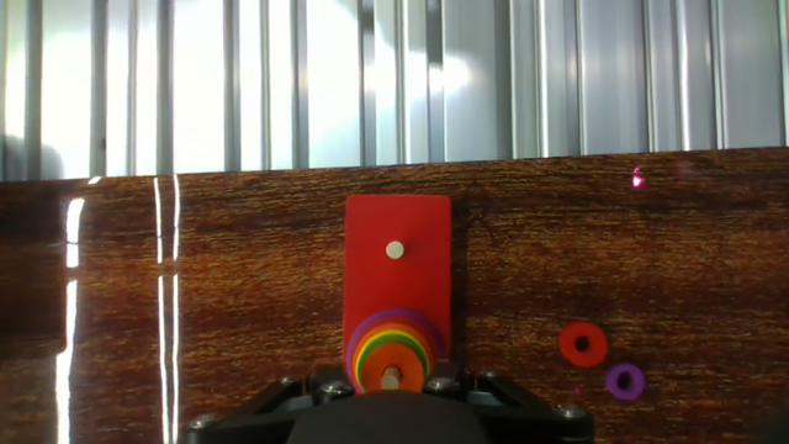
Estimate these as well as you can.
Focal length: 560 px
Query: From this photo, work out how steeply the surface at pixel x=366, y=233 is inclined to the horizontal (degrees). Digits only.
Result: 3
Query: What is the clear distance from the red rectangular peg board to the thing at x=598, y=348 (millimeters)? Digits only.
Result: 60
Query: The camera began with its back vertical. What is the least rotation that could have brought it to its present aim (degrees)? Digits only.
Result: 86
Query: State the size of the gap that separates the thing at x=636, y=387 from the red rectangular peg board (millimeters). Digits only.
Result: 87
